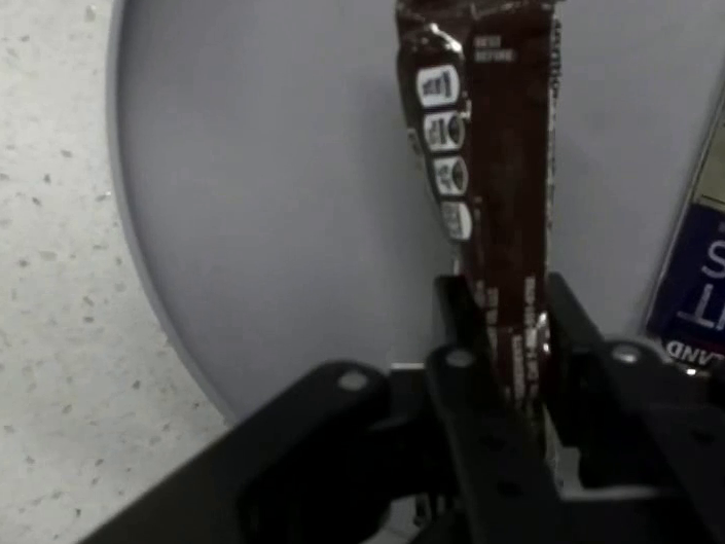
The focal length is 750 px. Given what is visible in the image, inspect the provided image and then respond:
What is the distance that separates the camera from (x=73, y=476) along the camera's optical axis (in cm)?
23.5

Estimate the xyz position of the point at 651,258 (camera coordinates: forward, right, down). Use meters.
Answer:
(0.226, 0.086, -0.004)

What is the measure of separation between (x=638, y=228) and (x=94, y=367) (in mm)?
166

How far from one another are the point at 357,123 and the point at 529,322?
94 mm

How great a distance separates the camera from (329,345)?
0.733 ft

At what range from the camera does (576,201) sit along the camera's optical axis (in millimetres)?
219

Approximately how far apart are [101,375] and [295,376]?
5.8cm

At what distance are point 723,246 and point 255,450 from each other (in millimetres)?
165

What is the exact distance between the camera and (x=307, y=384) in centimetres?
12.1

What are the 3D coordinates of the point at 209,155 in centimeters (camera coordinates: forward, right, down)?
(20.4, -4.2, -3.2)

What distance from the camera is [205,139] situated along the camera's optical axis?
0.202m

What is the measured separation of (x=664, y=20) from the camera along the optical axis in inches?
8.09

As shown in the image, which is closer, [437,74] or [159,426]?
[437,74]

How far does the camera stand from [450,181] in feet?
0.422

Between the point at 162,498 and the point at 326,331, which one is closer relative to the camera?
the point at 162,498

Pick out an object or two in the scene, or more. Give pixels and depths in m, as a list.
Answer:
- dark brown wrapped bar (502, 130): 0.122 m

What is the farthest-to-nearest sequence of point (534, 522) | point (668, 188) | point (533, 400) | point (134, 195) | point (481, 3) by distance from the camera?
point (668, 188) > point (134, 195) > point (533, 400) > point (481, 3) > point (534, 522)

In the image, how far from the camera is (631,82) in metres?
0.210
